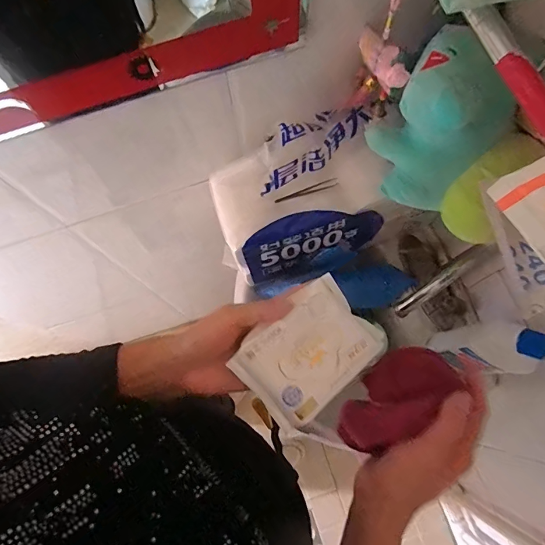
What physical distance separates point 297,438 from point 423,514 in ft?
1.600

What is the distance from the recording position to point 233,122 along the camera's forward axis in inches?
21.45

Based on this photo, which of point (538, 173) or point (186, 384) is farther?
point (186, 384)

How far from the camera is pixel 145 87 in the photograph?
43.2cm

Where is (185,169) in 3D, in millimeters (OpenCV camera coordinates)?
(-130, -154, 600)

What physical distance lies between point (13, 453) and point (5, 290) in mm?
618

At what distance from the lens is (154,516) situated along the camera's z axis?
0.238 metres

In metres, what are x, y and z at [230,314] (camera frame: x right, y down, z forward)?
(-0.039, 0.039, 0.378)

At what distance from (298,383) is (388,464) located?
97mm

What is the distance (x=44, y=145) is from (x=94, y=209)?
16.5 centimetres

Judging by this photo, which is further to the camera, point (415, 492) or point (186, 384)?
point (186, 384)

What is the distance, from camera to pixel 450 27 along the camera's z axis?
1.301ft

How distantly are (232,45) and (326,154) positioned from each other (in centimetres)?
18.0

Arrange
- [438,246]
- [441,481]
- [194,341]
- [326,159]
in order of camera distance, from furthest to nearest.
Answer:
[438,246]
[326,159]
[194,341]
[441,481]

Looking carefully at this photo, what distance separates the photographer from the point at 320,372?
0.357 meters

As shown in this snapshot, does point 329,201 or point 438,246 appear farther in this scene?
point 438,246

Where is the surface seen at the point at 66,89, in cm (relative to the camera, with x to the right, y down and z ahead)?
(-20.4, -18.1, 39.9)

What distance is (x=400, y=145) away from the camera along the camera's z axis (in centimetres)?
46.6

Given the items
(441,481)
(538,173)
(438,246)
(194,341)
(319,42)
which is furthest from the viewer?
(438,246)

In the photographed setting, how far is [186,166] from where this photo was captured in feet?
1.955

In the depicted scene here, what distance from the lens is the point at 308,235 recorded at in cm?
58.6

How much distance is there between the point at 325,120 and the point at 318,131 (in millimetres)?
39

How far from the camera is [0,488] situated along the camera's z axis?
209mm
